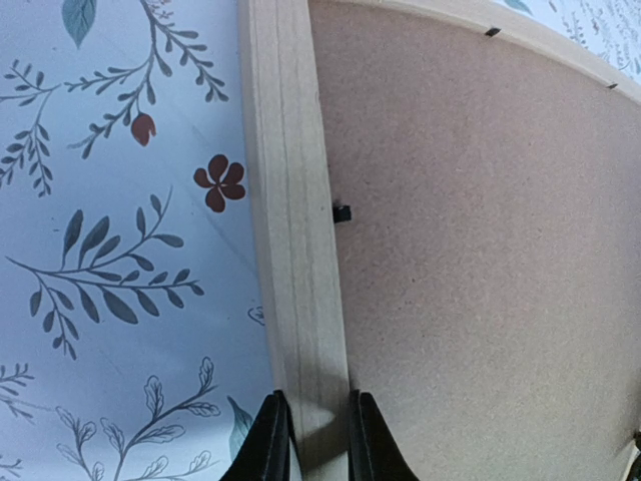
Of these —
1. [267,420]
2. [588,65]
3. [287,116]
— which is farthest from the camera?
[588,65]

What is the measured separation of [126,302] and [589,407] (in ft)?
0.86

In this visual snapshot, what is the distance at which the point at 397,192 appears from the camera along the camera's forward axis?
112mm

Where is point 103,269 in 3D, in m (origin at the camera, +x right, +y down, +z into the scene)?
(-0.066, 0.010, 0.091)

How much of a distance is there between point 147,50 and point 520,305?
176mm

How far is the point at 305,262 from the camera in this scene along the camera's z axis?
0.09 meters

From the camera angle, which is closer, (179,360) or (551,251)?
(179,360)

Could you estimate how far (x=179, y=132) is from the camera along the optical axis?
9.9cm

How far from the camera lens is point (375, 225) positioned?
0.11 meters

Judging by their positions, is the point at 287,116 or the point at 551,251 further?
the point at 551,251

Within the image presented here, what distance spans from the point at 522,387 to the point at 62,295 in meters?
0.19

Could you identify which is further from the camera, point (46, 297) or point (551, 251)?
point (551, 251)

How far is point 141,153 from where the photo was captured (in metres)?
0.10

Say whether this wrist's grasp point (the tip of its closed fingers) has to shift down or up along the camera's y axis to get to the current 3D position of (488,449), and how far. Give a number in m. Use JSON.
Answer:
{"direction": "down", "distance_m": 0.051}

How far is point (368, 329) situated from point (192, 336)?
0.186 ft

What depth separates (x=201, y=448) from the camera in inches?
3.92

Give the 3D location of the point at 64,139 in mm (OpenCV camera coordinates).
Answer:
(-81, -31, 86)

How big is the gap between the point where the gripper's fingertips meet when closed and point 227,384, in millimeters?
32

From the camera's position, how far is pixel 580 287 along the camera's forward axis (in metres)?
0.14

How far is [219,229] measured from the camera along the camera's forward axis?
10.3 centimetres

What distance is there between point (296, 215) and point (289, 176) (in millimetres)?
11

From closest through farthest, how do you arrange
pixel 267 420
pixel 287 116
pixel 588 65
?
pixel 267 420 → pixel 287 116 → pixel 588 65

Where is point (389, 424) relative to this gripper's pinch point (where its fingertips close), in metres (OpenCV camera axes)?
(0.026, 0.017, 0.017)

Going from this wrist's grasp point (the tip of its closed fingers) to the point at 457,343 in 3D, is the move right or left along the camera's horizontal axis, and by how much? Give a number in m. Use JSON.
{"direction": "right", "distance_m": 0.053}

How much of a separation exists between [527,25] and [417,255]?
141 mm

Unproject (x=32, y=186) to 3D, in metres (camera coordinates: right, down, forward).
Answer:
(-0.092, -0.016, 0.083)

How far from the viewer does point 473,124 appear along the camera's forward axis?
0.12 metres
